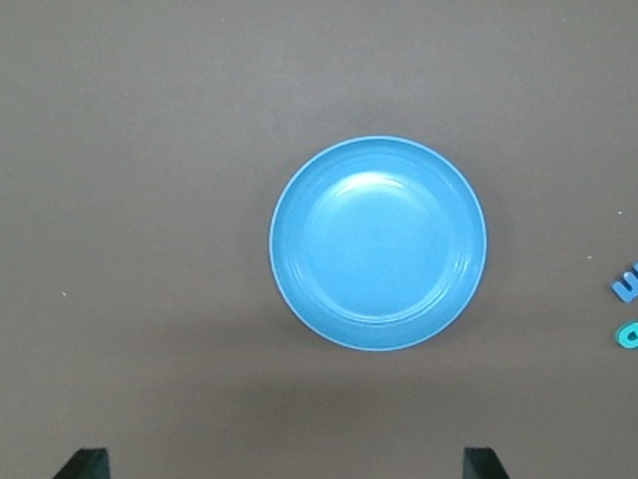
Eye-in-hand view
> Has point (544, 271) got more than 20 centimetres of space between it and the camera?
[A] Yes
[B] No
[A]
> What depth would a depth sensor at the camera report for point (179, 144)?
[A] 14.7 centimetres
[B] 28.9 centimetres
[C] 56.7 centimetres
[C]
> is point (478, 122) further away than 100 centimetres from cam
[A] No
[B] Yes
[A]
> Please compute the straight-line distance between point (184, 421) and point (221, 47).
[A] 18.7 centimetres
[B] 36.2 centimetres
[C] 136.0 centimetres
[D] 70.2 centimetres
[B]
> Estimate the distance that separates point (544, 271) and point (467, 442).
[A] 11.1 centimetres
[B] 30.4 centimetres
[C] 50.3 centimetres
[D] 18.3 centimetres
[D]
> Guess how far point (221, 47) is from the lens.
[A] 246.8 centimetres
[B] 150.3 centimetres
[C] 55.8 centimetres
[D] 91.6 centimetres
[C]
